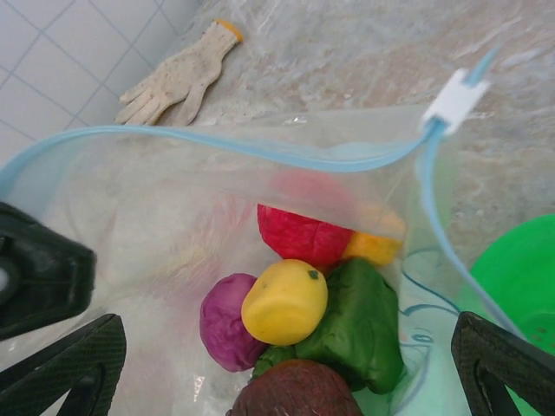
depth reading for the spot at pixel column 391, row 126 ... 35.2 cm
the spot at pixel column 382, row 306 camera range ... 22.2 cm
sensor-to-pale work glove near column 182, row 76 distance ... 50.4 cm
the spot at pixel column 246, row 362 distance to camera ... 26.0 cm
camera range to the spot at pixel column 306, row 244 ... 24.1 cm
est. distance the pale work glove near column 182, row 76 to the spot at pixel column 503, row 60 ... 40.9 cm
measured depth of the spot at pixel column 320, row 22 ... 46.0 cm
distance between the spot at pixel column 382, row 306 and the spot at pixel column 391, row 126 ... 20.4 cm
